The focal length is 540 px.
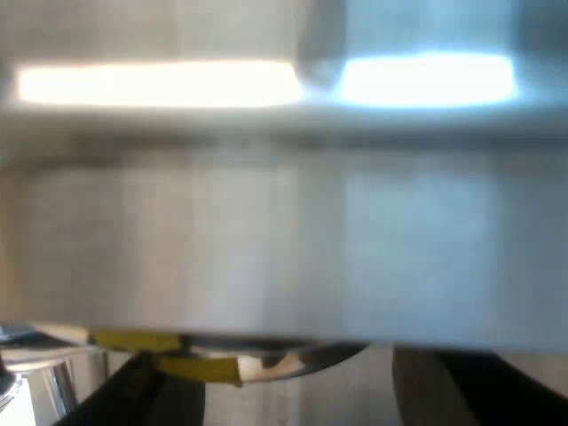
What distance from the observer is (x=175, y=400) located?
0.093m

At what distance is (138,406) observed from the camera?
79 mm

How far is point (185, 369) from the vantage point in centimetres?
8.8

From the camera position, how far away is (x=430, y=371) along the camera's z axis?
0.309 feet

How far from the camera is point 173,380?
91 mm

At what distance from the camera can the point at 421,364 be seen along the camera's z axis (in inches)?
3.89

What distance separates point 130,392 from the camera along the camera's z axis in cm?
8.2
